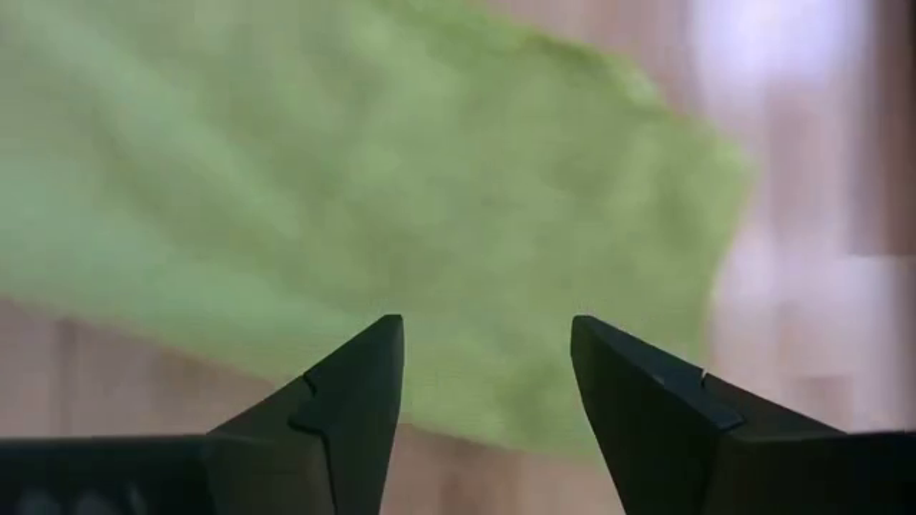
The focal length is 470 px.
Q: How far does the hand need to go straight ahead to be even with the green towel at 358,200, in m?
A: around 0.062 m
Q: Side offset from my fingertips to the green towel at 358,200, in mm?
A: left by 44 mm
